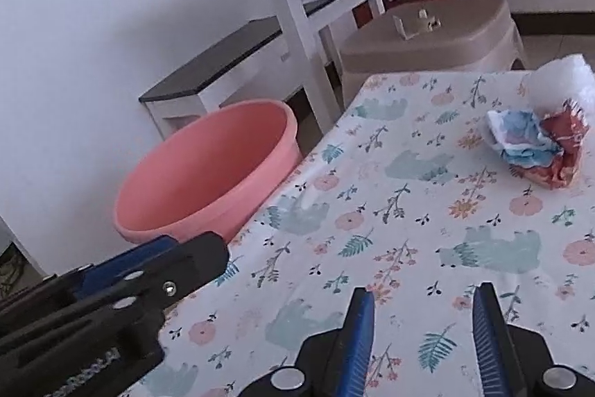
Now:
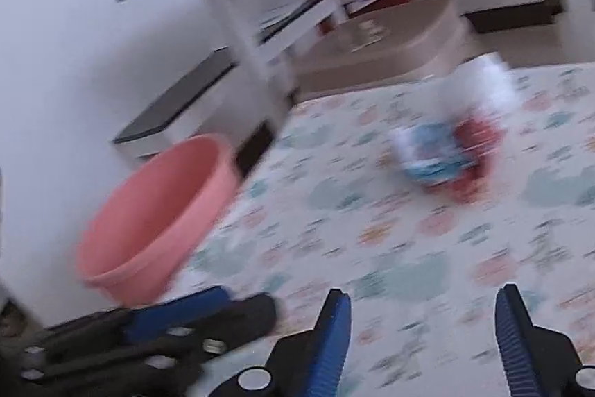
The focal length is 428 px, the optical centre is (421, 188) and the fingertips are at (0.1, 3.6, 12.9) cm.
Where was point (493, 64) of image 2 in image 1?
[581, 66]
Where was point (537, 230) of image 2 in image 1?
out of view
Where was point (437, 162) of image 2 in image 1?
[528, 147]
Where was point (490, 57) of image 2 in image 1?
[578, 59]
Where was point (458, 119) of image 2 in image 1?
[548, 111]
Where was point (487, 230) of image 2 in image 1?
[573, 215]
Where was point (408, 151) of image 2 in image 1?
[500, 134]
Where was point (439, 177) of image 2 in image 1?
[530, 161]
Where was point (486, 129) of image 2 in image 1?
[577, 123]
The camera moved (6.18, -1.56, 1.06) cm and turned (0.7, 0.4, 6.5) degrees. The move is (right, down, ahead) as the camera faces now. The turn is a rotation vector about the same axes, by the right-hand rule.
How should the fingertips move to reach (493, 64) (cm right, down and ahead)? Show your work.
In image 1: (581, 66)
Lens distortion: too large to triangulate
Depth: about 32.1 cm
Right of the camera: about 5.6 cm
Down from the camera: about -9.6 cm
From the fingertips = (right, down, depth) - fingertips = (5.6, -9.6, 32.1) - (0.1, 3.6, 12.9) = (5.5, -13.2, 19.2) cm
Is that point where the fingertips would close? no
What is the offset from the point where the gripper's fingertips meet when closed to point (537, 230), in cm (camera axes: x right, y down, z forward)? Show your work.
In image 1: out of view, so can't triangulate
Depth: about 25.4 cm
Right of the camera: about 7.1 cm
Down from the camera: about 2.5 cm
From the fingertips = (right, down, depth) - fingertips = (7.1, 2.5, 25.4) - (0.1, 3.6, 12.9) = (7.0, -1.1, 12.5) cm
Is that point where the fingertips would close? no
